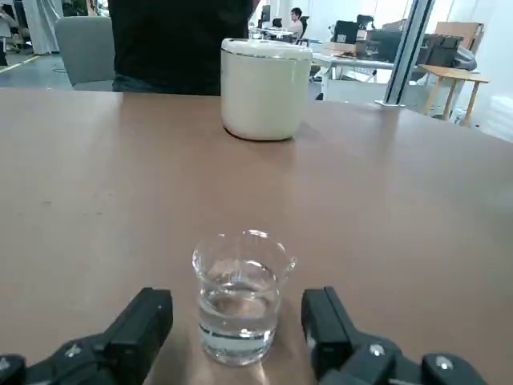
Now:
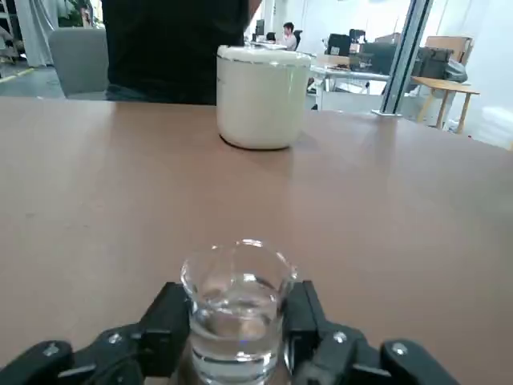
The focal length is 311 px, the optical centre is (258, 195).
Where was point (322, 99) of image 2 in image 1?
[328, 87]
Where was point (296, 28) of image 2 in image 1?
[303, 14]
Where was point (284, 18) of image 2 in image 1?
[291, 3]
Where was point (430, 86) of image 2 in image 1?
[437, 74]
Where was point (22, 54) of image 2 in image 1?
[28, 41]
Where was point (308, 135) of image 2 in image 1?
[311, 126]
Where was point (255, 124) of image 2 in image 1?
[258, 116]
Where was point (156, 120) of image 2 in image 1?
[162, 111]
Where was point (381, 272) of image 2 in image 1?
[374, 260]
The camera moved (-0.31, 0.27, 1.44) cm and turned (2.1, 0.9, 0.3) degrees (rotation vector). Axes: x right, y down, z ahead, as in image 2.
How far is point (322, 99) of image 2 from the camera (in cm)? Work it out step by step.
In image 1: (328, 87)
Lens distortion: small
With the camera's turn undone = (328, 87) rotated by (-2.1, -0.9, -0.3) degrees = (322, 100)
Shift in y = 100 - 99 = 1 px, too small to triangulate
Depth ≈ 283.3 cm
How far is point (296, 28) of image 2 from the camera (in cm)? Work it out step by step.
In image 1: (303, 14)
Lens distortion: small
With the camera's turn undone = (303, 14) rotated by (-2.1, -0.9, -0.3) degrees = (296, 29)
Shift in y = 29 - 28 = 1 px, too small to triangulate
Depth ≈ 552.0 cm
